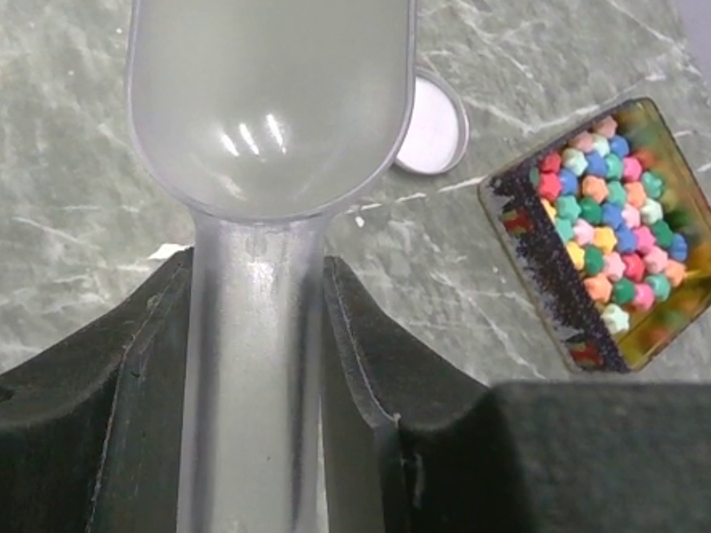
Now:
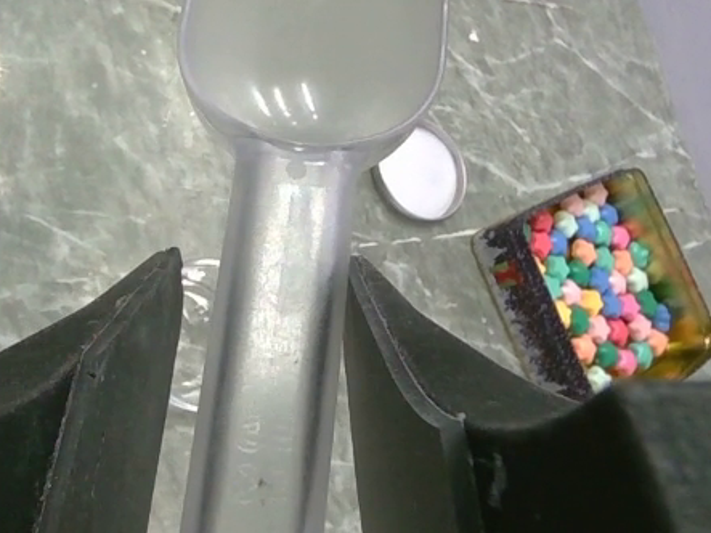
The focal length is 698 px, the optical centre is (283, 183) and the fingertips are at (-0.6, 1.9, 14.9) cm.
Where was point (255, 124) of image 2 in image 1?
[211, 198]
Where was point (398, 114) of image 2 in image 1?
[361, 170]
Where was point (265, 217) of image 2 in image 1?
[230, 291]
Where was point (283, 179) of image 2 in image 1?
[244, 254]
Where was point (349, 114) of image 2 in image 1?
[311, 170]
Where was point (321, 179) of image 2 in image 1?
[283, 250]
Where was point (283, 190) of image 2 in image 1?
[245, 265]
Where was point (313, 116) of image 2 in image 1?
[282, 154]
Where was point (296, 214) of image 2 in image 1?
[260, 287]
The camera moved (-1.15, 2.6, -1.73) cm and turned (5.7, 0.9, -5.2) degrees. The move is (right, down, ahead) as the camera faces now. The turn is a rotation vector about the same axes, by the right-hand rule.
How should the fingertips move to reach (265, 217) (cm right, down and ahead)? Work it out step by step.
Match in image 1: (230, 291)
Lens distortion: small
Without the rotation = (230, 291) rotated by (-5.7, -0.9, 5.2) degrees = (205, 358)
Disparity in y = 358 - 217 = 141 px
Pixels from centre = 358 - 183 = 175 px
Depth = (focal length * move down - pixels from centre * move ahead) / disparity = (698 * 2.6 - 175 * (-1.73)) / 141 = (1814.8 - (-302.75)) / 141 = 2117.55 / 141 = 15.0 cm
Right of the camera = (x - centre x) * depth / focal length = (265 - 283) * 15.0 / 698 = -0.4 cm
Down from the camera = (y - centre y) * depth / focal length = (217 - 183) * 15.0 / 698 = 0.7 cm
From the fingertips = (right, down, depth) - fingertips = (-0.4, 0.7, 15.0) - (-0.6, 1.9, 14.9) = (0.2, -1.2, 0.1) cm
Between the fingers? maybe
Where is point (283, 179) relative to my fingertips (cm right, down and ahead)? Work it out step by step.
Match in image 1: (244, 254)
Lens distortion: small
Without the rotation = (244, 254) rotated by (-5.7, -0.9, 5.2) degrees = (223, 321)
Disparity in y = 321 - 179 = 142 px
Pixels from centre = 321 - 183 = 138 px
Depth = (focal length * move down - pixels from centre * move ahead) / disparity = (698 * 2.6 - 138 * (-1.73)) / 142 = (1814.8 - (-238.74)) / 142 = 2053.54 / 142 = 14.5 cm
Right of the camera = (x - centre x) * depth / focal length = (283 - 283) * 14.5 / 698 = 0.0 cm
Down from the camera = (y - centre y) * depth / focal length = (179 - 183) * 14.5 / 698 = -0.1 cm
From the fingertips = (right, down, depth) - fingertips = (0.0, -0.1, 14.5) - (-0.6, 1.9, 14.9) = (0.6, -2.0, -0.4) cm
Between the fingers? maybe
